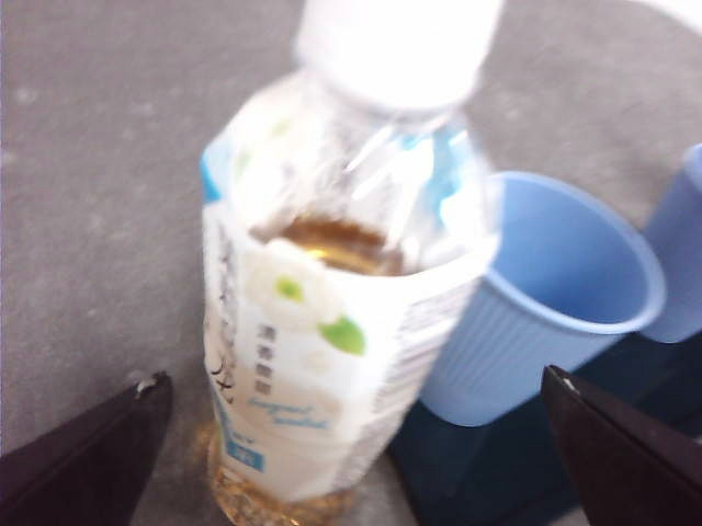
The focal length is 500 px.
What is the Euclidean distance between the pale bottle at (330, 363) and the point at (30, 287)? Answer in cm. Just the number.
23.3

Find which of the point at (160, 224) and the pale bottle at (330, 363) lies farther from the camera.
point at (160, 224)

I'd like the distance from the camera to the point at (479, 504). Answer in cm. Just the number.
23.5

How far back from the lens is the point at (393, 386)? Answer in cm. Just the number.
12.2

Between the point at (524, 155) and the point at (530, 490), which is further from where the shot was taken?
point at (524, 155)

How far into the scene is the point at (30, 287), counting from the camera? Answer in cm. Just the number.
26.7

